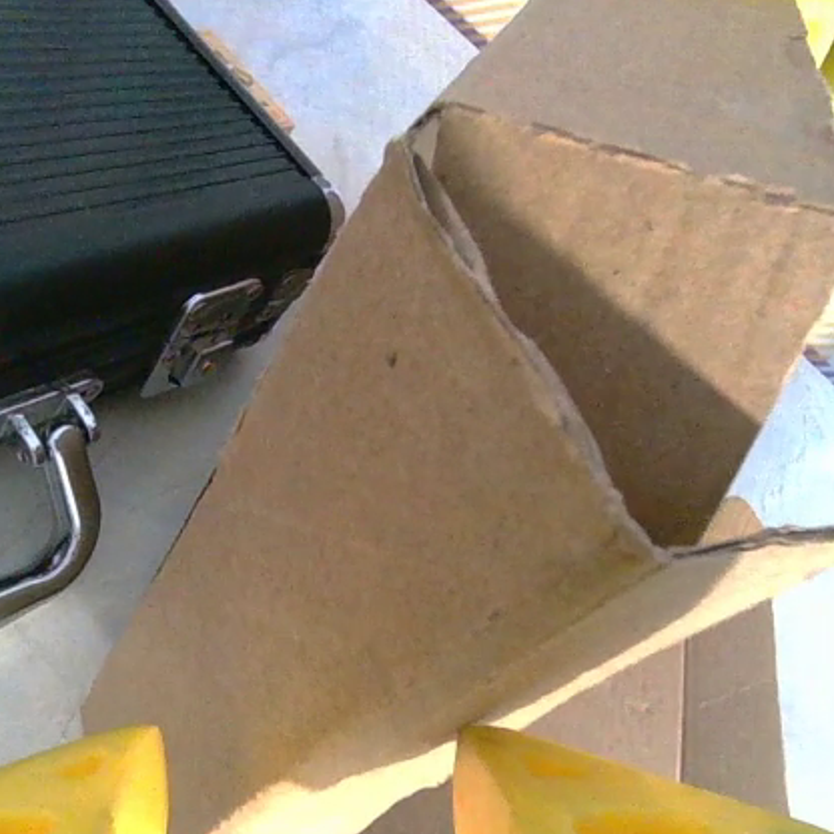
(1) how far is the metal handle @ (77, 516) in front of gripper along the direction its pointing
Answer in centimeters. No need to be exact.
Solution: 9 centimetres
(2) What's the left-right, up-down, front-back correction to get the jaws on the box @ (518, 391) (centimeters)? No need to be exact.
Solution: 2 centimetres right, 5 centimetres up, 1 centimetre back
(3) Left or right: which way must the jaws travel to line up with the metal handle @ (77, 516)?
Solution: left
